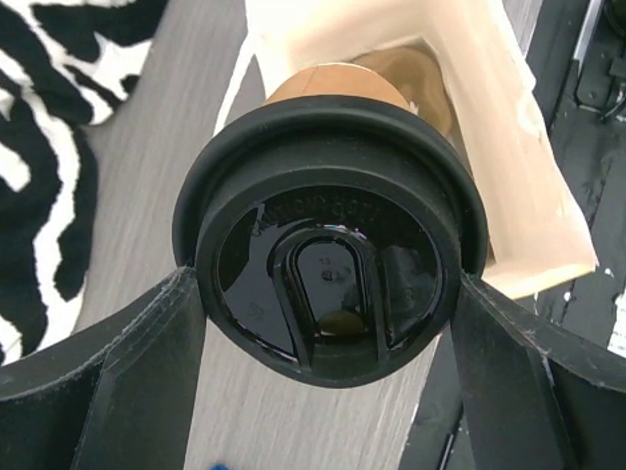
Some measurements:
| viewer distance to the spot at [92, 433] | 0.075 m. |
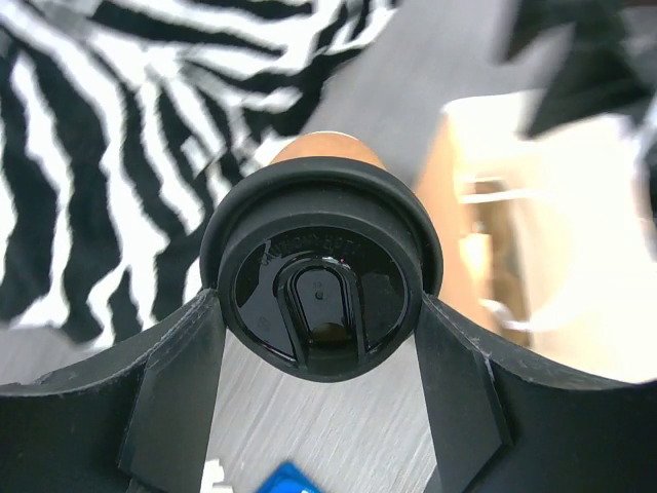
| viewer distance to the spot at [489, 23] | 0.581 m. |
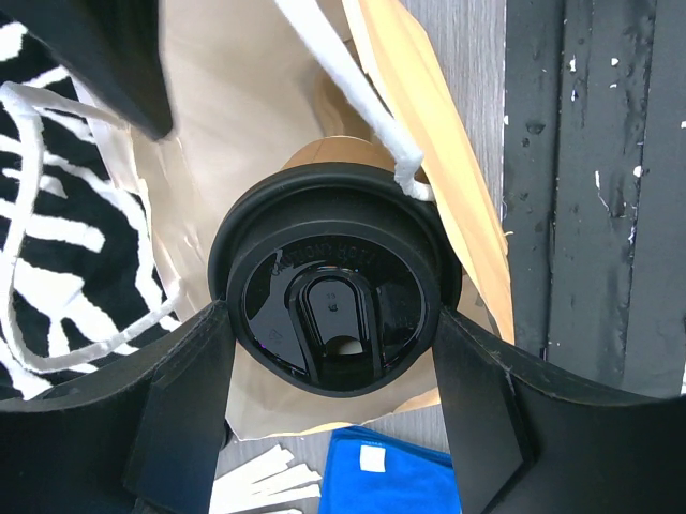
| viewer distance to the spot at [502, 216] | 0.376 m. |
